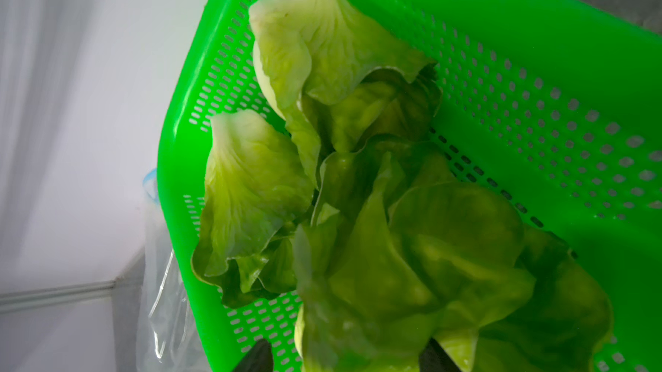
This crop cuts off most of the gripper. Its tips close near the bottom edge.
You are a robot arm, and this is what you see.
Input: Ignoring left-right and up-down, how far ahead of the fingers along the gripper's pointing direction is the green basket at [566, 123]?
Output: 5.7 cm
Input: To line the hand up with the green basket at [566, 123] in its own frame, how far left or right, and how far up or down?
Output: 10.1 cm to the right; 7.1 cm up
